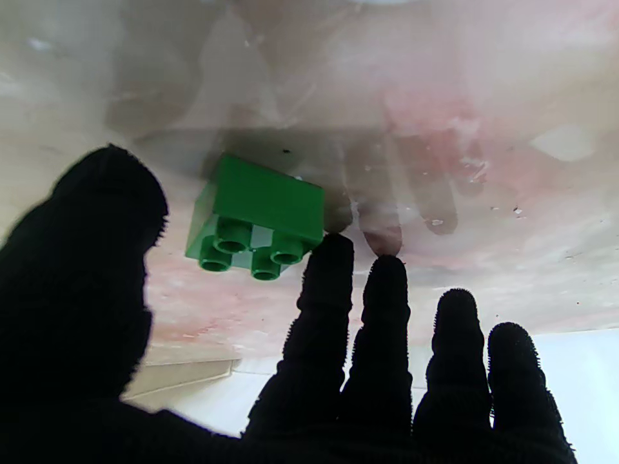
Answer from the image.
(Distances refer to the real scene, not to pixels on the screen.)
distance from the spot at 401,31 to the spot at 246,142 is roughly 0.049 metres
The spot at 409,302 lies at a distance from the spot at 169,65 of about 0.206 metres.
The spot at 451,284 appears at a camera distance of 0.209 metres.
The distance between the camera and the spot at 169,65 comes out to 0.081 metres.
When the spot at 409,302 and the spot at 398,290 are compared by camera distance, the farther is the spot at 409,302.
The depth at the spot at 401,31 is 0.074 metres.
The camera is separated from the spot at 246,142 by 0.101 metres.
